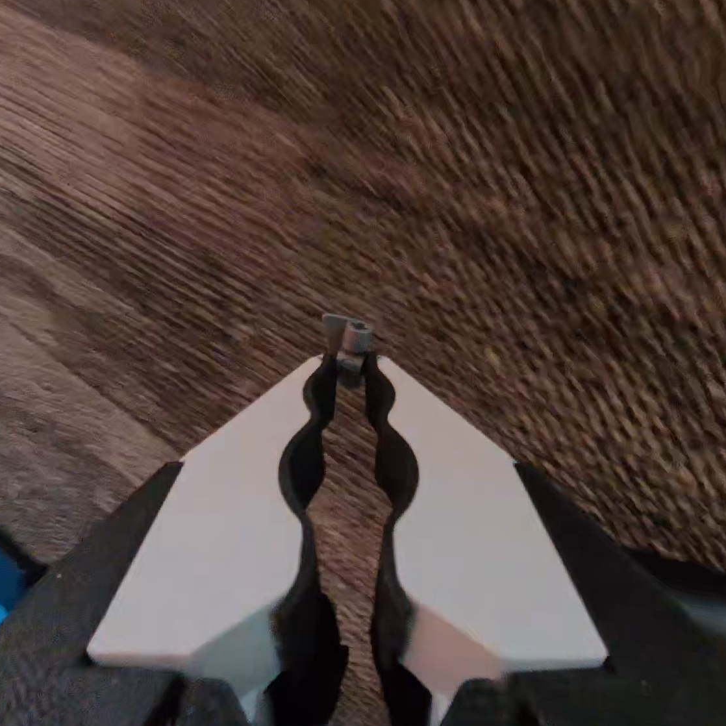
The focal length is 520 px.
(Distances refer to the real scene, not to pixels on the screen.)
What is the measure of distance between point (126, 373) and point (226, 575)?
1.302 ft

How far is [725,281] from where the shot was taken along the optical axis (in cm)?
22.9

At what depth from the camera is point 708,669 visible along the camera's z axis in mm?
60

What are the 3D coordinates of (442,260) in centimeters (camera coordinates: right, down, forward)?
(4.2, -5.2, 28.6)

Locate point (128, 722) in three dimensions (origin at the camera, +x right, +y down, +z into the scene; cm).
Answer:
(-2.5, 3.9, 5.2)

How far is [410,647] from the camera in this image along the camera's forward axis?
0.069m

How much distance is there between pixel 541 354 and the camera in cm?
26.8

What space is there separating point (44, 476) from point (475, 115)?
502 millimetres

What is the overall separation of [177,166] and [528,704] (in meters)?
0.382

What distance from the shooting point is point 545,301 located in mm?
264

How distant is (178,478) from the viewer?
0.290 feet

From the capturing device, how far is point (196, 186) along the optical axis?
0.361 meters

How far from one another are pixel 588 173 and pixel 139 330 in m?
0.327

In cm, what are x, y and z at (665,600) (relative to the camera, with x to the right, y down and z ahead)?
(4.1, 3.3, 6.9)

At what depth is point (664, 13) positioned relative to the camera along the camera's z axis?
0.747 feet

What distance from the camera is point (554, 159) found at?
0.254 metres
